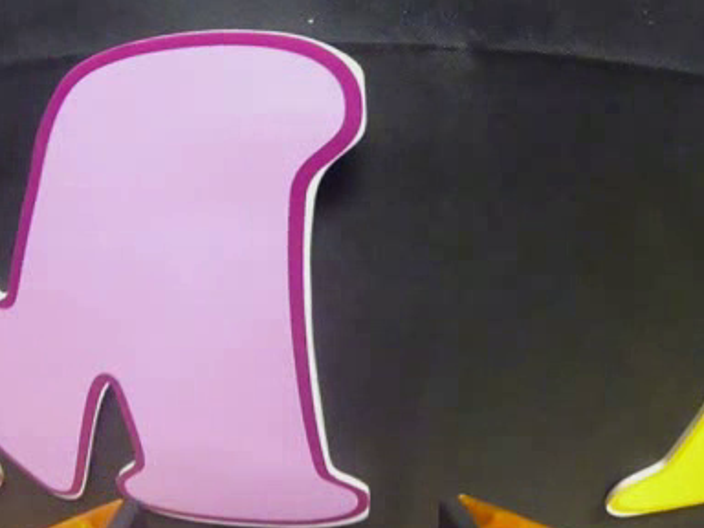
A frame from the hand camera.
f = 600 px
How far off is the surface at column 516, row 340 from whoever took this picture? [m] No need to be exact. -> 0.25 m.
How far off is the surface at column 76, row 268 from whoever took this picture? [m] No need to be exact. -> 0.23 m.
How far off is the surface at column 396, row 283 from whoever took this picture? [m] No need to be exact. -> 0.23 m.
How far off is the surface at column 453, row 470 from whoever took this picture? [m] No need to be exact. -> 0.29 m.
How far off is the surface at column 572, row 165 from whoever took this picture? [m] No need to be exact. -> 0.21 m.
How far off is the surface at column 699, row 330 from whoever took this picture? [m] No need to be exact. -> 0.24 m.
